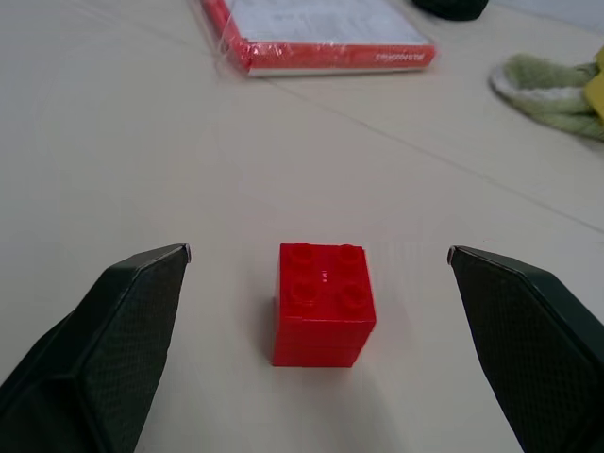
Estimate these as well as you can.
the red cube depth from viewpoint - 0.125 meters
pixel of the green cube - Not found
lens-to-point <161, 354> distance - 0.081 meters
